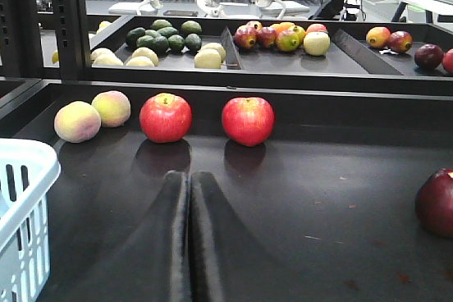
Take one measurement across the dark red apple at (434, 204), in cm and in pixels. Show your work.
Actual size ≈ 7.4 cm
Edges: (434, 173), (434, 232)
Size in pixels = 232 − 173 = 59 px
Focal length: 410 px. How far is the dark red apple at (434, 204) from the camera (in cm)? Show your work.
Depth = focal length × actual size / size in pixels = 410 × 7.4 / 59 = 51.4 cm
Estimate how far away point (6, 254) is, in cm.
33.9
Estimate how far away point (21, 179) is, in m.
0.440
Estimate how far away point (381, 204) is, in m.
0.589
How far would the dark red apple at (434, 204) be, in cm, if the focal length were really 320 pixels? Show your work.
Depth = focal length × actual size / size in pixels = 320 × 7.4 / 59 = 40.1 cm
